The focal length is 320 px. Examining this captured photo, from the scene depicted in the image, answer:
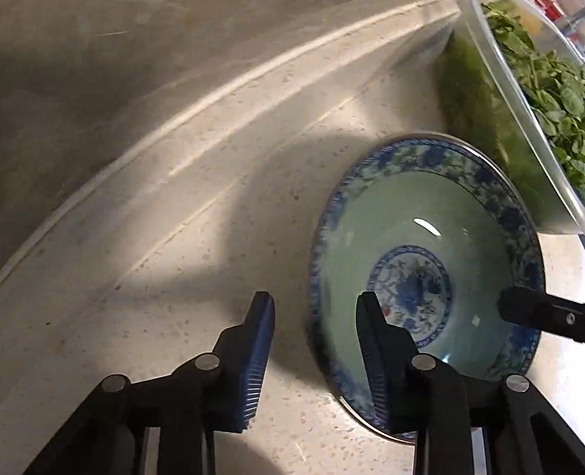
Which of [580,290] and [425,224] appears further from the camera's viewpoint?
[580,290]

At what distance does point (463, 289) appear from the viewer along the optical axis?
0.185 metres

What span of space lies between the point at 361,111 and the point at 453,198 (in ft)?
0.302

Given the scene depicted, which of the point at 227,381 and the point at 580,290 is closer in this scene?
the point at 227,381

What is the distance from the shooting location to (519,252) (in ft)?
0.551

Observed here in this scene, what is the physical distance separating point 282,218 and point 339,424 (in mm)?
132

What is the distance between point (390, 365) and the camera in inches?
3.12

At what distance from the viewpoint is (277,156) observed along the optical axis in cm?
19.2

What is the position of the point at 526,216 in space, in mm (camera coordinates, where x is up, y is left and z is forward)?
(12, -148, 161)

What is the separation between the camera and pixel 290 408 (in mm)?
165

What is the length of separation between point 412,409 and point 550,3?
1099mm

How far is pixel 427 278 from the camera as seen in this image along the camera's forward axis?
18.6cm

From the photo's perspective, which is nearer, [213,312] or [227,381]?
[227,381]

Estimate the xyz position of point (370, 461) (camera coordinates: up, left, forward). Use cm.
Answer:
(-15.4, -4.8, 17.1)

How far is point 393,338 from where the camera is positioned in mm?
90

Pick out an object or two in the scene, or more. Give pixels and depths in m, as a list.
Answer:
- speckled counter (201, 252): 0.171 m
- blue-and-white patterned bowl (427, 262): 0.187 m

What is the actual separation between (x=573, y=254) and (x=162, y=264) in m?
0.424

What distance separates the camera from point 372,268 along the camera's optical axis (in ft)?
0.582
